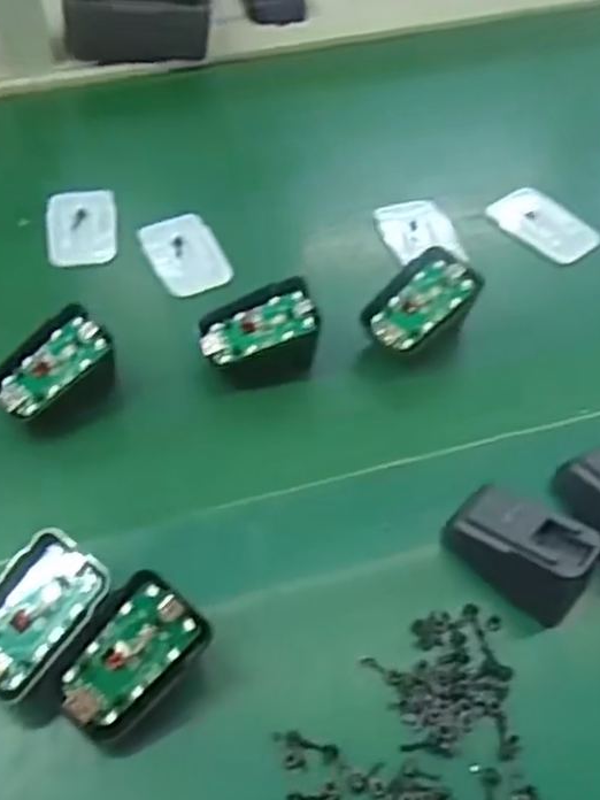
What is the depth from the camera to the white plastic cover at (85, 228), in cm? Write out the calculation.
Edges: (80, 191), (80, 266)
Physical span across the line of sight ≈ 5.1 cm
Apparent span = 266 - 191 = 75 px
Focal length ≈ 820 px
Distance from the camera = focal length × physical span / apparent span = 820 × 5.1 / 75 = 55.8 cm
